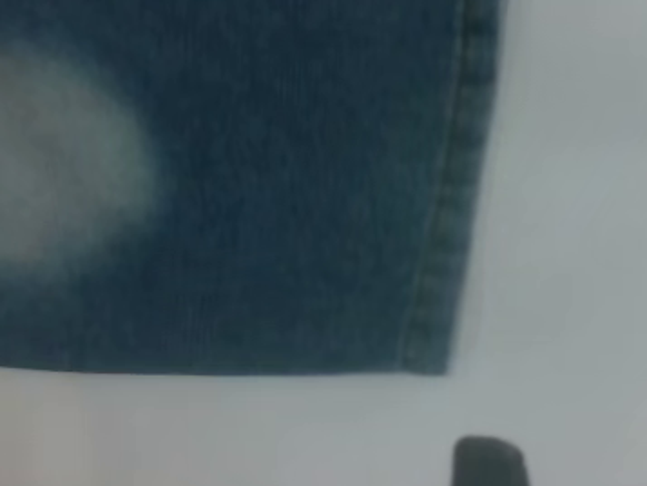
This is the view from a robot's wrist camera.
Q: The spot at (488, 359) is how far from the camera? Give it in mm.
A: 391
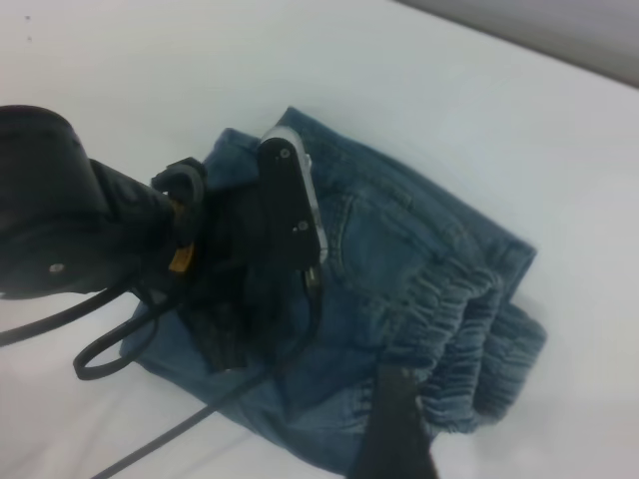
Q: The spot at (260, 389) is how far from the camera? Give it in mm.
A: 446
